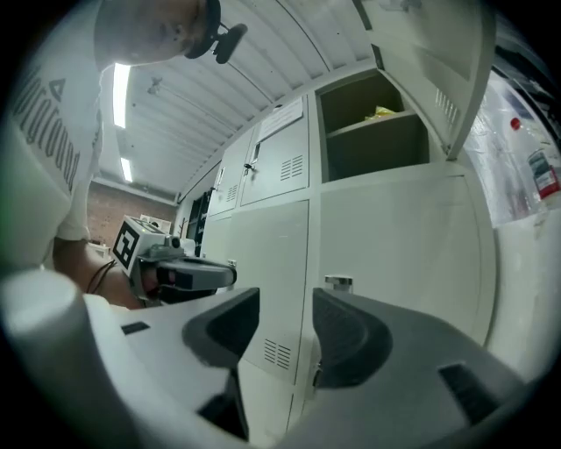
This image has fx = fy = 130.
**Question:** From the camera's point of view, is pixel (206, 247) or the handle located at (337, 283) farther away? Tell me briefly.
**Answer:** Pixel (206, 247) sits farther back.

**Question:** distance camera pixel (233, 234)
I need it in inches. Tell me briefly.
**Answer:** 16.4 inches.

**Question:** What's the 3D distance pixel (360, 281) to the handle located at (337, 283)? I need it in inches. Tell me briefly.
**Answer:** Approximately 1.4 inches.

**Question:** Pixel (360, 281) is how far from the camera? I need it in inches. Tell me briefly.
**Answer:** That's 6.9 inches.

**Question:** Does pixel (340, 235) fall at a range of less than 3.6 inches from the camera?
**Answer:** no

